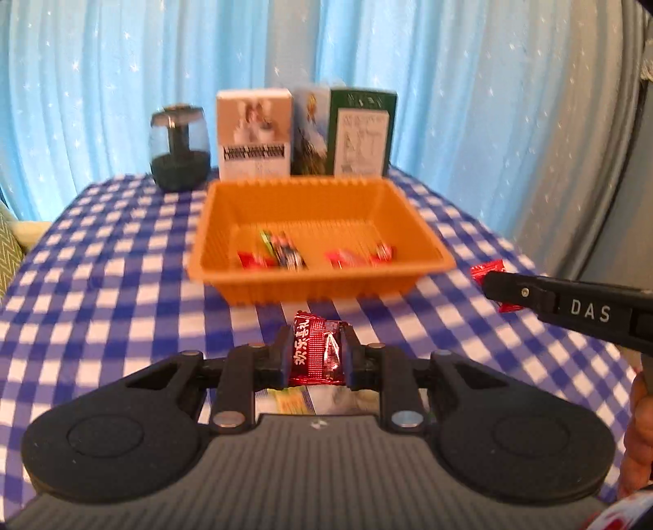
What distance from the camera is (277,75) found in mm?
625

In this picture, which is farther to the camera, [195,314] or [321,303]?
[321,303]

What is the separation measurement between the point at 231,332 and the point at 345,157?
1.121 feet

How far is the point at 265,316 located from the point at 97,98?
89.7cm

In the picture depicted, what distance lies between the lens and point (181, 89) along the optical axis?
0.676 m

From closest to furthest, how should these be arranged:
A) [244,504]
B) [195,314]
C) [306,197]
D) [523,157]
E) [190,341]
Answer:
[244,504]
[190,341]
[195,314]
[306,197]
[523,157]

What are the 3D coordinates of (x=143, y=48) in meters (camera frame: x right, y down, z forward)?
(-0.485, -0.584, 0.592)

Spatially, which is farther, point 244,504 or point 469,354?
point 469,354

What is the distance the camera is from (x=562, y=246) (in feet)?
3.175

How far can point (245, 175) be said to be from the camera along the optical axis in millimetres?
544

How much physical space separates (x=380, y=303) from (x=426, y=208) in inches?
11.17

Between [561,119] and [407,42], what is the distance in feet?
2.278

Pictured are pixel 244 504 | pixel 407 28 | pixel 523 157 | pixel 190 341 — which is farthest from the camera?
pixel 523 157

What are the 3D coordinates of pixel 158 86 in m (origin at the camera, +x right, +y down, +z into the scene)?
(-0.441, -0.475, 0.660)

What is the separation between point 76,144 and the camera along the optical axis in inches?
28.07

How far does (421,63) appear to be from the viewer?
712 mm

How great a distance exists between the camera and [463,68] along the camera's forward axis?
0.675 m

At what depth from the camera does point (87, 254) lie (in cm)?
36.3

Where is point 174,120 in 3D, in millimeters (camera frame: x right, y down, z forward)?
(-271, -260, 487)

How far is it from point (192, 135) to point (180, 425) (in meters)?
0.585

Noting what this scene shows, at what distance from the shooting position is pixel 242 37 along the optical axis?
667mm

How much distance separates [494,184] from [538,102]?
1.168 feet

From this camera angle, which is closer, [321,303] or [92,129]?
[321,303]
